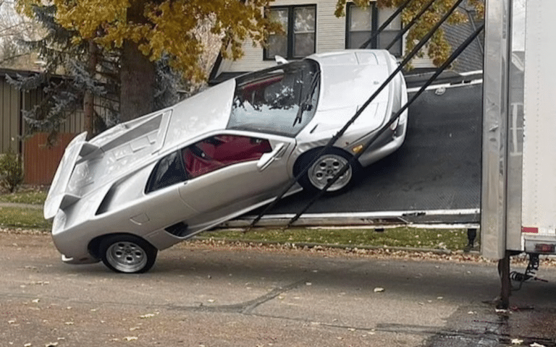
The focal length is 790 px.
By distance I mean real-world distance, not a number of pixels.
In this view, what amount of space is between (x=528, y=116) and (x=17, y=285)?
5.98 meters

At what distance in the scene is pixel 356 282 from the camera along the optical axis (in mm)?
9641

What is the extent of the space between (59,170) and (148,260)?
163 centimetres

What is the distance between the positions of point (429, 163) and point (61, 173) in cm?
457

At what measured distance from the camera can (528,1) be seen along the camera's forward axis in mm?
7203

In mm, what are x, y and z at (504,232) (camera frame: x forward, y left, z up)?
(7355, -2105, -549)

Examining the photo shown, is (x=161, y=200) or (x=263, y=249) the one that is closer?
(x=161, y=200)

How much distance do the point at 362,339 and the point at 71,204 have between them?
446cm

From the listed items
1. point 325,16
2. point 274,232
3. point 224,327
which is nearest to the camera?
point 224,327

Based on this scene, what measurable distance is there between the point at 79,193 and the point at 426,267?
4.74 m

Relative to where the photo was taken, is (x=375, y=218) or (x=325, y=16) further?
(x=325, y=16)

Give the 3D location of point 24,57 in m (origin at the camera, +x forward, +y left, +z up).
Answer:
(48.72, 15.59, 7.16)

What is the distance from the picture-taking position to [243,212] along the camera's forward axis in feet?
30.0

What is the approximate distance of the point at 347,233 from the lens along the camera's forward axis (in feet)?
47.5

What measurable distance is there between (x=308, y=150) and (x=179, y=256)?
3.79m

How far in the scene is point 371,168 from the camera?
905cm

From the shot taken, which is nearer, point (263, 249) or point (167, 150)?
point (167, 150)

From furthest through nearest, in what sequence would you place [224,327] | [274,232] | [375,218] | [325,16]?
[325,16] → [274,232] → [375,218] → [224,327]

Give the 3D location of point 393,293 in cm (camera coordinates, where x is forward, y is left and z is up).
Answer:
(889, -130, -135)

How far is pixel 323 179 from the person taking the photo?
8.78 metres

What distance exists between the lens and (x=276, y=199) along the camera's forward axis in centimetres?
893

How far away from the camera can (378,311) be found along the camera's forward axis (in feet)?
25.9

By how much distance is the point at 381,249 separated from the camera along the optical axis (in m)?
12.6
